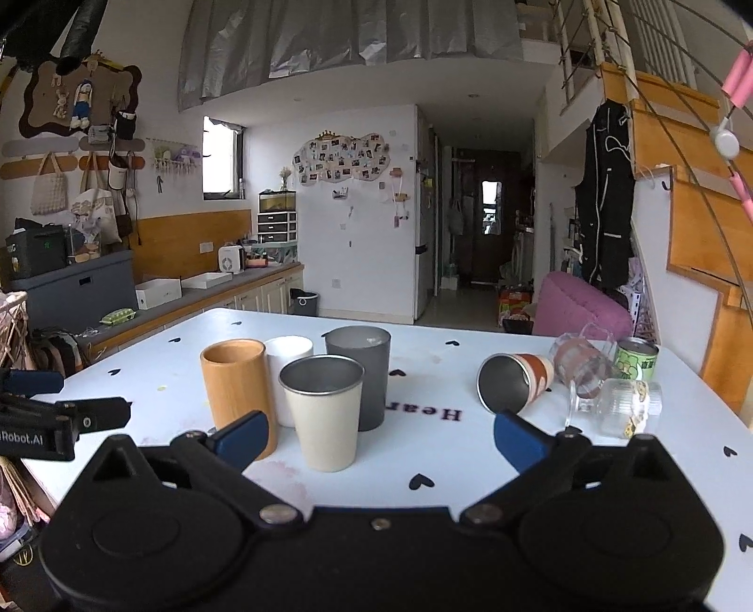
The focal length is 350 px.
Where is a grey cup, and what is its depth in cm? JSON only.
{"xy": [375, 384], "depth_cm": 36.5}
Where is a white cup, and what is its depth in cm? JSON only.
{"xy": [288, 371], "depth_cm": 31.7}
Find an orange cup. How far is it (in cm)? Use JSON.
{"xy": [236, 385], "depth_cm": 29.0}
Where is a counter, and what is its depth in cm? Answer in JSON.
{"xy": [187, 301], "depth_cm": 176.6}
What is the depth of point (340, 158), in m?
2.66
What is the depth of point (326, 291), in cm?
305.0
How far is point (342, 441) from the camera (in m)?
0.30
